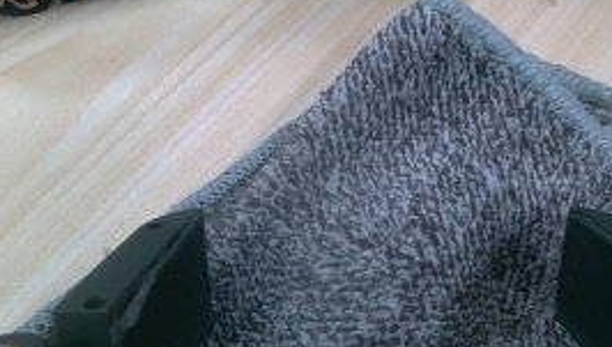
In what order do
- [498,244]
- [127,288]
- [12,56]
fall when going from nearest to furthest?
[127,288] < [498,244] < [12,56]

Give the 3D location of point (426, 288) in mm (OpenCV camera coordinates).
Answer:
(21, 20, 85)

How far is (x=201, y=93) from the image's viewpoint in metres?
0.15

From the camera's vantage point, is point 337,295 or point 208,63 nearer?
point 337,295

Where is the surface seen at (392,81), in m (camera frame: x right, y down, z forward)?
(0.018, -0.019, 0.102)

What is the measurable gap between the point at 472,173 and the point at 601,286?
30 mm

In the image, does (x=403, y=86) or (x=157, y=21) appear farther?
(x=157, y=21)

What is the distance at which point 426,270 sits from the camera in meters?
0.09

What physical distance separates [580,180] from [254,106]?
0.307ft

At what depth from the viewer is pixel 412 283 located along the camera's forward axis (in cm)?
8.5

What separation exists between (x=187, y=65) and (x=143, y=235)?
0.285 feet

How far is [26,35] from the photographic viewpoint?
161 mm

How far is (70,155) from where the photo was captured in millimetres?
143

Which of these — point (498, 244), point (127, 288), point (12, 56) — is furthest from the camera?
point (12, 56)

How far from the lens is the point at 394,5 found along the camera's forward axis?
0.574ft

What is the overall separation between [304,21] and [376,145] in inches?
3.31

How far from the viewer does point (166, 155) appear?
144 mm

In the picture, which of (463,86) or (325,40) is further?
(325,40)

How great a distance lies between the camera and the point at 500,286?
0.09 meters

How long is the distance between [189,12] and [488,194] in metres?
0.12

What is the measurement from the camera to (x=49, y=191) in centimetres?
13.7

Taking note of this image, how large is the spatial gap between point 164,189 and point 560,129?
99 millimetres

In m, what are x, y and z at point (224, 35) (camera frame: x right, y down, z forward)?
(-0.026, -0.044, 0.165)
